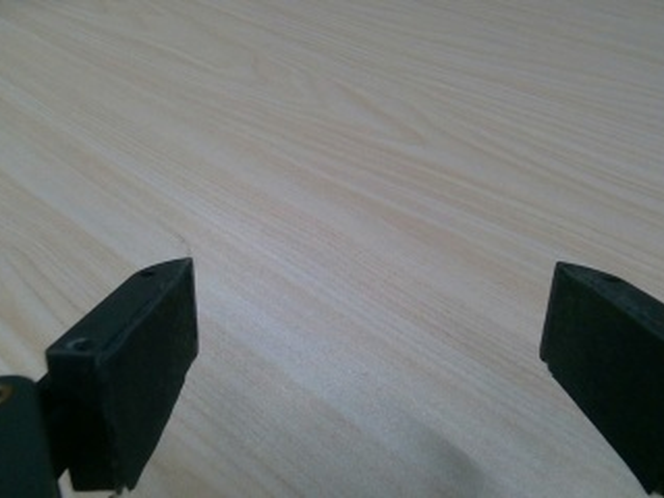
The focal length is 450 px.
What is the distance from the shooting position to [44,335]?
0.137 meters

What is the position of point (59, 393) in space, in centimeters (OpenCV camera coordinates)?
(-3.7, 2.0, 6.0)

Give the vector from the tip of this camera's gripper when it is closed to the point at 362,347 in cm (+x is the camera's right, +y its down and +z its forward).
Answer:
(0.2, 2.4, 2.9)

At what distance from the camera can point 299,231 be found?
173 mm

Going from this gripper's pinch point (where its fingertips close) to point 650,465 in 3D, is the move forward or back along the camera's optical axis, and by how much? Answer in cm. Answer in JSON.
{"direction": "back", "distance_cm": 4.2}

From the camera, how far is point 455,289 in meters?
0.158

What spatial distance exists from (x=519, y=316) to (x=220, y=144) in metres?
0.145

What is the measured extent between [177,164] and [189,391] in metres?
0.105

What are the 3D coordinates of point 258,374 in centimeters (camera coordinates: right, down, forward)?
(-2.2, 3.7, 13.3)

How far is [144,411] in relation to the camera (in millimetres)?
71

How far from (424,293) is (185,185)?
106 millimetres

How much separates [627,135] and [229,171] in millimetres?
200

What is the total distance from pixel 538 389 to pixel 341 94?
0.572 ft

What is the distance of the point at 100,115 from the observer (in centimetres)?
21.8

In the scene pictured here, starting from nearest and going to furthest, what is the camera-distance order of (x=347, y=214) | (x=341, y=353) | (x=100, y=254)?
1. (x=341, y=353)
2. (x=100, y=254)
3. (x=347, y=214)

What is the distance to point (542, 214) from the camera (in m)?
0.187

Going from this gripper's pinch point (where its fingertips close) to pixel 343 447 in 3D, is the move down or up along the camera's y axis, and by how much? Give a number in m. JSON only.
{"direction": "down", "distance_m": 0.047}

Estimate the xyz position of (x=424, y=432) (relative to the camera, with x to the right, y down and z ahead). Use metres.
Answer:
(0.025, 0.050, 0.124)

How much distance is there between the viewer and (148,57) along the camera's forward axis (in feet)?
0.850

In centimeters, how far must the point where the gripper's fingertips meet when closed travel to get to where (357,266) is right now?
5.0

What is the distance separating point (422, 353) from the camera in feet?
0.462

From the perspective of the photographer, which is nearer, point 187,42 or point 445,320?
point 445,320

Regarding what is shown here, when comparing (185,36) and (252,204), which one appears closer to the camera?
(252,204)

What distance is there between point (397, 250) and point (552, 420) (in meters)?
0.074

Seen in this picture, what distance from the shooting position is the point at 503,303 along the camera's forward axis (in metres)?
0.155

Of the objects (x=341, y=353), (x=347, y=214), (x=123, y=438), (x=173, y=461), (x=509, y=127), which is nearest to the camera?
(x=123, y=438)

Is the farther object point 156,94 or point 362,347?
point 156,94
